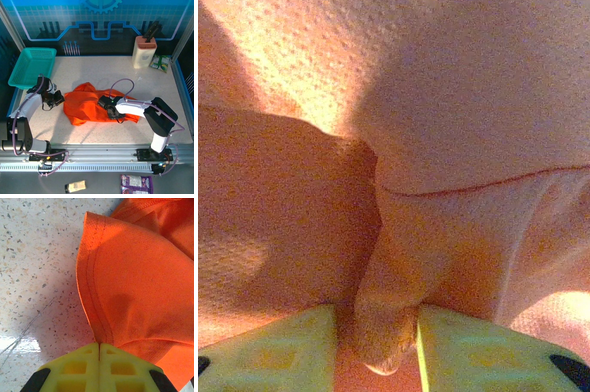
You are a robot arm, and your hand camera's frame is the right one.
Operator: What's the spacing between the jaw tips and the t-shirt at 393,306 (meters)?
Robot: 0.010 meters
